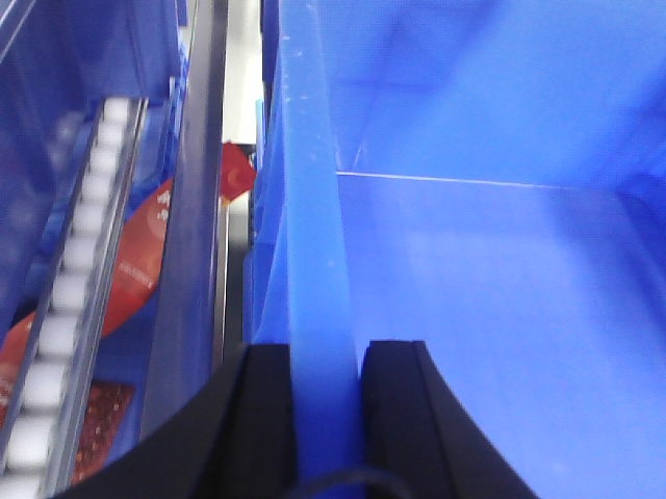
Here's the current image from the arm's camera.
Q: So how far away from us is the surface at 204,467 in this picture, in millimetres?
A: 70 millimetres
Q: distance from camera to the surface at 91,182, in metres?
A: 0.470 metres
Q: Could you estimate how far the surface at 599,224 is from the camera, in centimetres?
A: 36.3 centimetres
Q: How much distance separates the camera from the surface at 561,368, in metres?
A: 0.307 metres
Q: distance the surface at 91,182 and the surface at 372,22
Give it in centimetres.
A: 31.4 centimetres
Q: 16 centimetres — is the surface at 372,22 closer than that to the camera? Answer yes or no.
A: no
